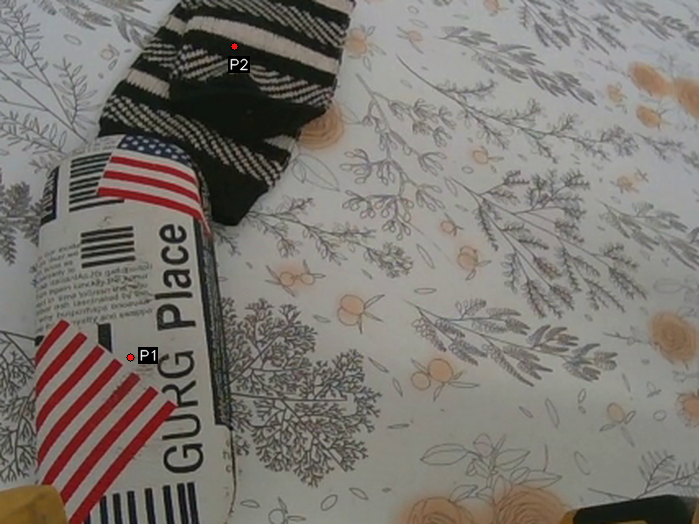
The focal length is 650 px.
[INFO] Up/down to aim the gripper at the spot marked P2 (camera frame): Up
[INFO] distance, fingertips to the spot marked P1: 6 inches
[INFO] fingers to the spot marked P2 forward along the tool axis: 10 inches
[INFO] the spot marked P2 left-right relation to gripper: Left
